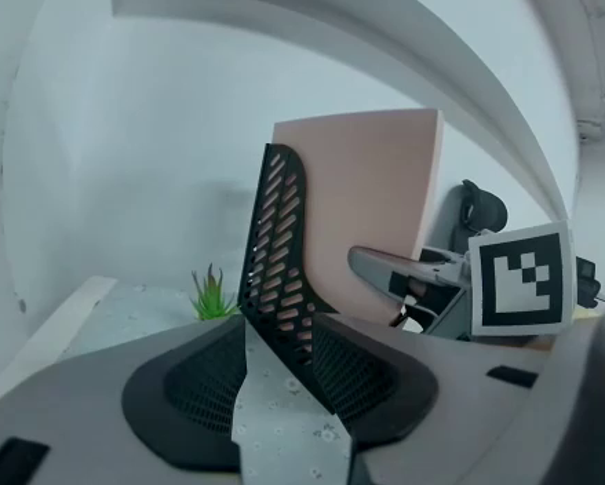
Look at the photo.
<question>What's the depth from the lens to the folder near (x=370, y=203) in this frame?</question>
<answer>approx. 21.1 cm</answer>
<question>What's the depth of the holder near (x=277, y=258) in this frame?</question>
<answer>approx. 31.1 cm</answer>
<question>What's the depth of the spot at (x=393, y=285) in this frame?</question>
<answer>approx. 17.8 cm</answer>
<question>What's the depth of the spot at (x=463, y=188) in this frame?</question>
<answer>approx. 68.9 cm</answer>
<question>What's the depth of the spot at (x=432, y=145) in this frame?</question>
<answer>approx. 16.0 cm</answer>
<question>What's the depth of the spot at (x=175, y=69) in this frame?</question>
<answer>approx. 28.1 cm</answer>
